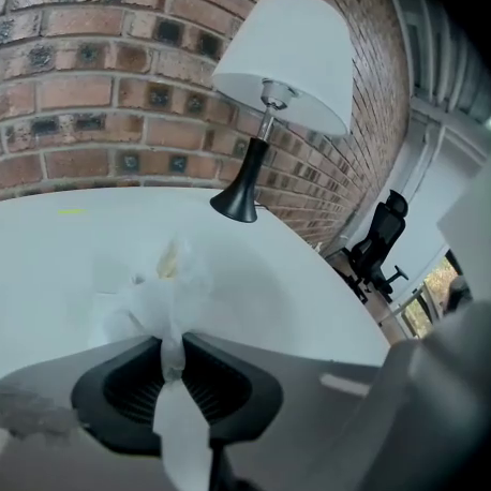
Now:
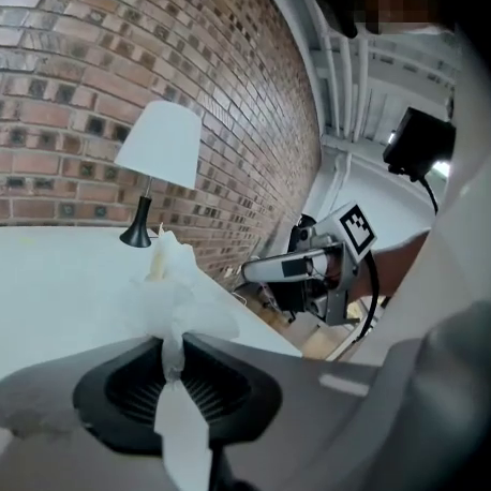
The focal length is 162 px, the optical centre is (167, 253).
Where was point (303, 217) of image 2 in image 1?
[393, 193]
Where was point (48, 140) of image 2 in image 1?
[92, 55]
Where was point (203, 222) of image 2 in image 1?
[300, 186]
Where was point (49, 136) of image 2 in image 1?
[94, 49]
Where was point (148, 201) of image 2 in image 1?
[263, 145]
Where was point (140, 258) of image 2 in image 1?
[255, 244]
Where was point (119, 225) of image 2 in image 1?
[203, 185]
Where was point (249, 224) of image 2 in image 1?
[341, 194]
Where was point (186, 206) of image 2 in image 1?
[287, 163]
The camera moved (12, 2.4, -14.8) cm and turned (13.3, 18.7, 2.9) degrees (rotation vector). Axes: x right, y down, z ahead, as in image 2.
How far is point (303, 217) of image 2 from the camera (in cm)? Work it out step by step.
In image 1: (393, 193)
Lens distortion: too large to triangulate
Depth by eye ≈ 148.7 cm
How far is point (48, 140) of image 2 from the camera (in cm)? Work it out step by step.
In image 1: (92, 55)
Lens distortion: too large to triangulate
Depth by eye ≈ 29.8 cm
